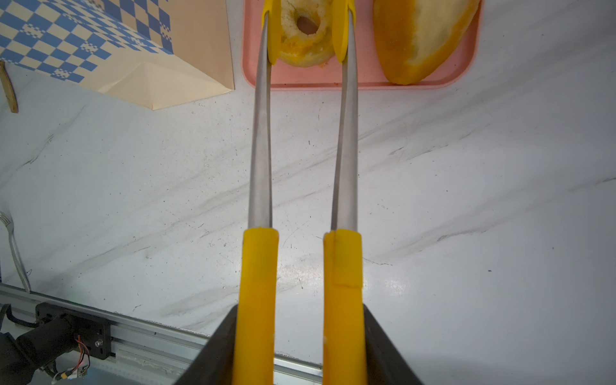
Question: Sorting detections by x descending, would the paper bag located at 144,51 come before or after an object sitting exactly at the image centre?
a) before
b) after
Answer: b) after

Question: With sorted(objs, key=lambda o: -o.x), would the paper bag located at 144,51 appear before or after a detection at the image's centre column?
a) before
b) after
Answer: b) after

